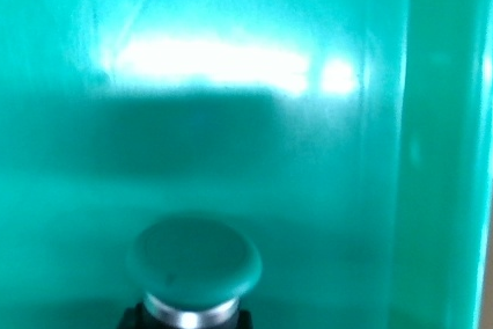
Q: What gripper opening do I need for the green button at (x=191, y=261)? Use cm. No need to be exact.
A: 4 cm
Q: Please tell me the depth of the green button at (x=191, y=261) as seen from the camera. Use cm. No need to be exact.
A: 13 cm
